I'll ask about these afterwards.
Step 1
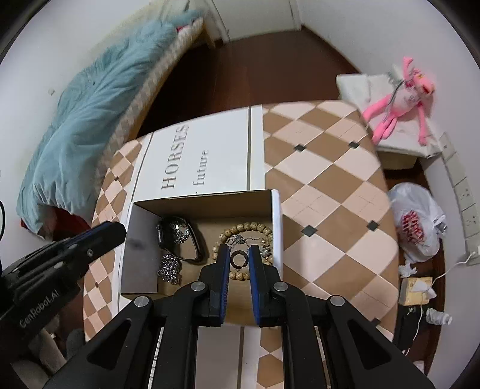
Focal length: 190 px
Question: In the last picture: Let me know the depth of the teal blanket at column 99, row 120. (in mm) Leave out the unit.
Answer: 392

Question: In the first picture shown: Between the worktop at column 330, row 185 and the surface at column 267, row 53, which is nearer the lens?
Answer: worktop at column 330, row 185

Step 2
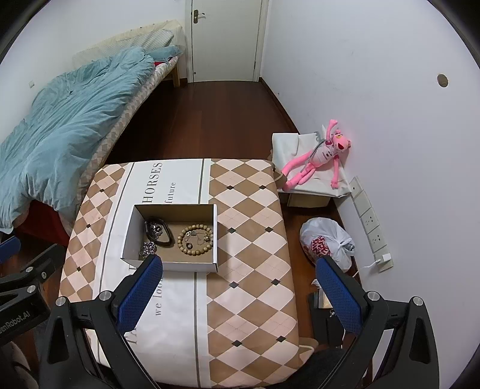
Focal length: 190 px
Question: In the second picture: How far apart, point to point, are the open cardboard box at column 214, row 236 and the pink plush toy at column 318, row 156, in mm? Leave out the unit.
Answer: 739

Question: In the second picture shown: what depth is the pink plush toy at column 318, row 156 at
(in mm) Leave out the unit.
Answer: 838

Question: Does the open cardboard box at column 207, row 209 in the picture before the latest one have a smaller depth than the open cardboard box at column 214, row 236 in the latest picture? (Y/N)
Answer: Y.

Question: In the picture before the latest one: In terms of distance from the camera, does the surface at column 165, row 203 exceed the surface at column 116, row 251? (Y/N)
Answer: N.

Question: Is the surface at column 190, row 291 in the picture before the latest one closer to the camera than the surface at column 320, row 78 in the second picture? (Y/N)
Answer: Y.

